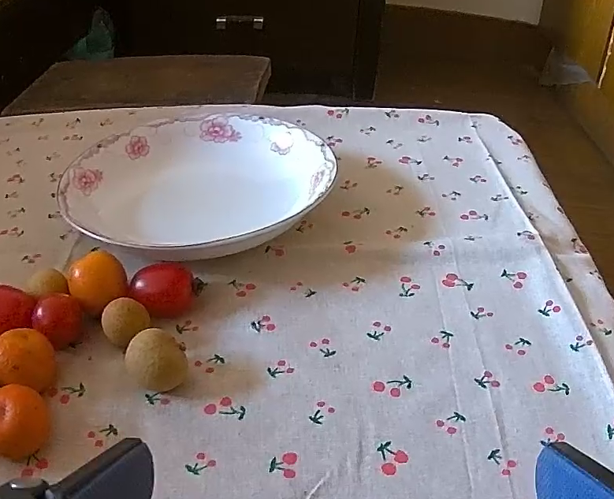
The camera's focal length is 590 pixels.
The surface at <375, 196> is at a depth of 16.3 inches.
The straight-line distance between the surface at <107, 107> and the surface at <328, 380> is 15.9 inches.
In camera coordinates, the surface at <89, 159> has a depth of 15.7 inches.
